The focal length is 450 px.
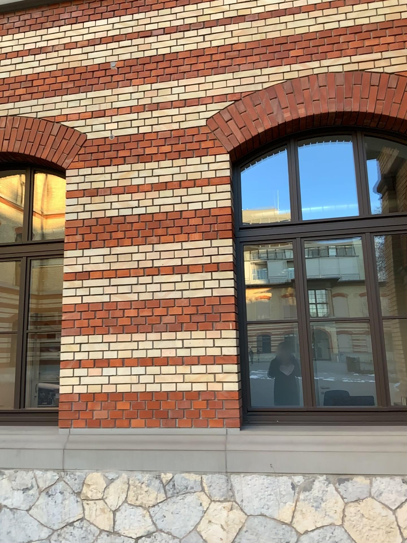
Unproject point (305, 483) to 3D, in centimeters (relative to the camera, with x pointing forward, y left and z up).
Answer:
(332, -76, -161)

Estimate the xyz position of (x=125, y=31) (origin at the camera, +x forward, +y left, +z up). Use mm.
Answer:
(4453, 767, 2311)

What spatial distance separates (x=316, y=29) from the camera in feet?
13.4

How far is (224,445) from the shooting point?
351 cm

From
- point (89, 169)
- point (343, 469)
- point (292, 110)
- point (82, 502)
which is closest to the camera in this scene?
point (343, 469)

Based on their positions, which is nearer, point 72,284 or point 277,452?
point 277,452

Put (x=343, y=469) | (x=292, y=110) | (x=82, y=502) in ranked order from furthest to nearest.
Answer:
(x=292, y=110) > (x=82, y=502) > (x=343, y=469)

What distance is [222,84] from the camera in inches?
164

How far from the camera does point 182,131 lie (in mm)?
4145

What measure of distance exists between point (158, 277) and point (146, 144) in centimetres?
127

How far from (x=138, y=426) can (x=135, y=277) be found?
1.25 m

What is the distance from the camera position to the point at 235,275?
3834mm

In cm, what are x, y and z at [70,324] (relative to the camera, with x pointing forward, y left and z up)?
(400, 118, -52)

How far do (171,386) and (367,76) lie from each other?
3126 millimetres

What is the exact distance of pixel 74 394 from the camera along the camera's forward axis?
3887 mm

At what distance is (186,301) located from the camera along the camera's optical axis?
3.85 metres

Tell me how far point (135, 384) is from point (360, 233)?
2.32 metres

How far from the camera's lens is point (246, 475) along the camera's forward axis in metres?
3.40

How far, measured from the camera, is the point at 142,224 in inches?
159

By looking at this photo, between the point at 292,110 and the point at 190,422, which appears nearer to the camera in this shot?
the point at 190,422

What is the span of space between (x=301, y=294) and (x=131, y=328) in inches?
59.2

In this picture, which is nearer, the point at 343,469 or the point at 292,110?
the point at 343,469

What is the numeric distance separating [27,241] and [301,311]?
9.04ft
